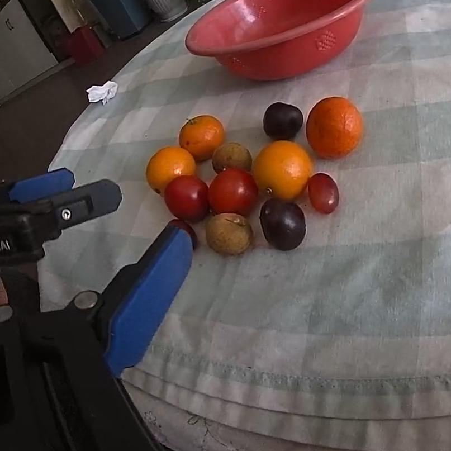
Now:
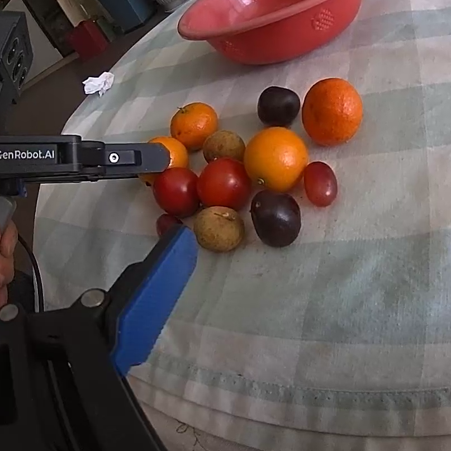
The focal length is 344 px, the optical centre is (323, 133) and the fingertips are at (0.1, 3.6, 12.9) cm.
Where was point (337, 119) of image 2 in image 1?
[339, 134]
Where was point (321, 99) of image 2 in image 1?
[325, 116]
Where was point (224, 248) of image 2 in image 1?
[235, 251]
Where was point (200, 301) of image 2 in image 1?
[211, 300]
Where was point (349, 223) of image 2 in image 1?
[350, 229]
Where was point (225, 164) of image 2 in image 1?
[234, 174]
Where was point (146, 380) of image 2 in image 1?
[157, 375]
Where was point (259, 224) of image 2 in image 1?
[267, 229]
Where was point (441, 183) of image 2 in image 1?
[433, 194]
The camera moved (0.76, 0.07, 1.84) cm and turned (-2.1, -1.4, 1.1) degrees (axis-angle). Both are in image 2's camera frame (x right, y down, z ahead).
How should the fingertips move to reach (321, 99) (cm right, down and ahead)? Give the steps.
Same point in image 1: (325, 116)
Lens distortion: small
Without the rotation = (325, 116) rotated by (2.1, 1.4, -1.1) degrees = (333, 103)
Shift in x = 333 - 321 = 12 px
Pixels from centre = 333 - 323 = 10 px
Depth = (focal length · move right - pixels from centre · move ahead) / shift = (344 · 0.76 - 10 · 1.84) / 12 = (261.44 - 18.4) / 12 = 243.04 / 12 = 20.3 cm
Right of the camera = (x - centre x) · depth / focal length = (321 - 323) · 20.3 / 344 = -0.1 cm
Down from the camera = (y - centre y) · depth / focal length = (99 - 133) · 20.3 / 344 = -2.0 cm
From the fingertips = (right, down, depth) - fingertips = (-0.1, -2.0, 20.3) - (0.1, 3.6, 12.9) = (-0.2, -5.6, 7.4) cm
Is that point where the fingertips would close? no
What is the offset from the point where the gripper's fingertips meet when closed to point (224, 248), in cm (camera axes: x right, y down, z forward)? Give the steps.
Same point in image 1: (235, 251)
Lens distortion: large, but it has little effect on this depth
Without the rotation = (235, 251) rotated by (2.1, 1.4, -1.1) degrees = (247, 238)
Shift in x = 247 - 224 = 23 px
Pixels from centre = 247 - 323 = -76 px
Depth = (focal length · move right - pixels from centre · move ahead) / shift = (344 · 0.76 - (-76) · 1.84) / 23 = (261.44 - (-139.84)) / 23 = 401.28 / 23 = 17.4 cm
Right of the camera ≈ -5.3 cm
Down from the camera ≈ 6.2 cm
From the fingertips = (right, down, depth) - fingertips = (-5.3, 6.2, 17.4) - (0.1, 3.6, 12.9) = (-5.4, 2.6, 4.5) cm
Is that point where the fingertips would close? no
